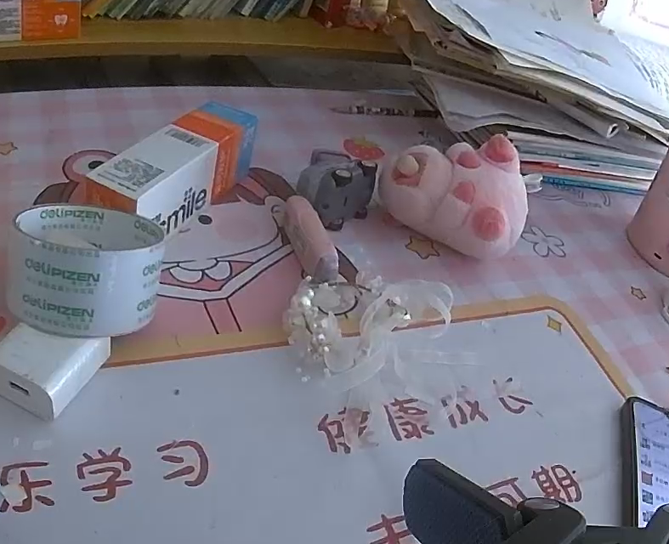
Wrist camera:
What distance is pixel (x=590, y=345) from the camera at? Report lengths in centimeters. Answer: 42.8 centimeters from the camera.
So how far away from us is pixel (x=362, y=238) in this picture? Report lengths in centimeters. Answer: It's roughly 45.3 centimeters from the lens.
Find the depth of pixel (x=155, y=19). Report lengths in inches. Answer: I'd estimate 24.3 inches.
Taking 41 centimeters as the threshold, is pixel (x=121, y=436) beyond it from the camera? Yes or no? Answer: No.
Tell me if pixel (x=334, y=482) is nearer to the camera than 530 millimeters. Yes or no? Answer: Yes.
